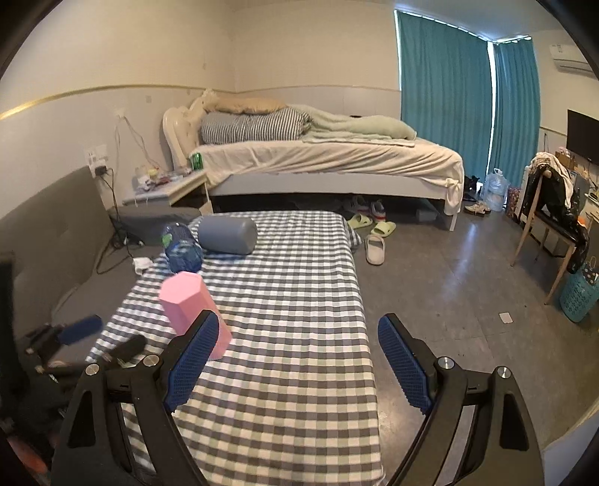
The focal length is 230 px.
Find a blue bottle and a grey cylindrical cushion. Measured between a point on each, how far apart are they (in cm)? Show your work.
Blue bottle: at (184, 252), depth ~ 35.4 cm
Grey cylindrical cushion: at (219, 233), depth ~ 40.5 cm
Difference across the image ~ 5.8 cm
Depth difference = 40.5 - 35.4 = 5.1 cm
Total distance = sqrt(difference across the image**2 + depth difference**2) = sqrt(5.8**2 + 5.1**2) = 7.7 cm
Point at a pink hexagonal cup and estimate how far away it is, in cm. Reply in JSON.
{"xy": [184, 297], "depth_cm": 20.1}
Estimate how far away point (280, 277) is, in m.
0.371
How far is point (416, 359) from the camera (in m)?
0.072
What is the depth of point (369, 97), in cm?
228.1
